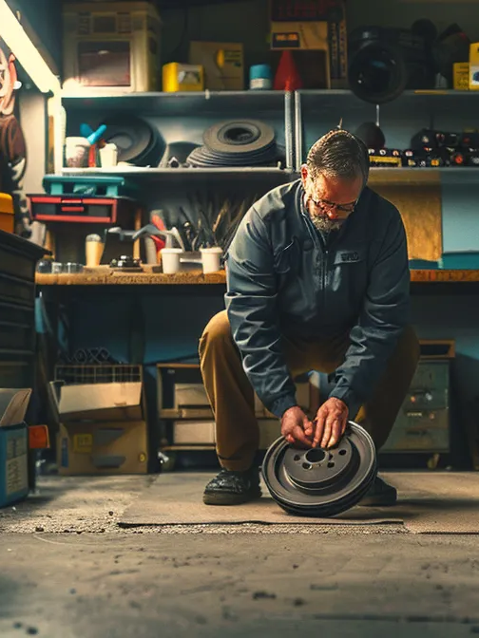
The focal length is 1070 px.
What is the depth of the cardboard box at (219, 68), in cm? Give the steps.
Opposite edges: (186, 61), (244, 61)
Physical size: about 31.3 cm
Size in pixels = 244 - 186 = 58 px
Depth = focal length * physical size / size in pixels = 1070 * 31.3 / 58 = 577.4 cm
